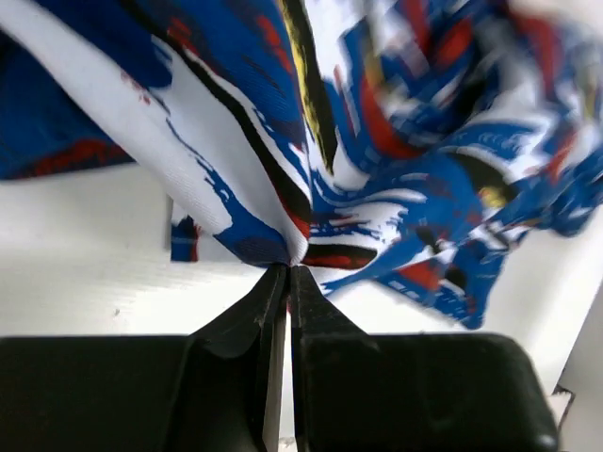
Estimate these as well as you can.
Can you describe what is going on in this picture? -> A black gripper at the bottom of the view is at a piece of cloth patterned in blue, white, red and black, with small touches of yellow. The cloth is bunched and hangs in folds above a plain white surface. Parts of it are blurry, especially toward the upper right.
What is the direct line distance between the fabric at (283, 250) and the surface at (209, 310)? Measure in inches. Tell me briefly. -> ~5 inches
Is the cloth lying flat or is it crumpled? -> Crumpled, with many folds
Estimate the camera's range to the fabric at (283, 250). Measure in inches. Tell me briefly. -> Depth: 6 inches.
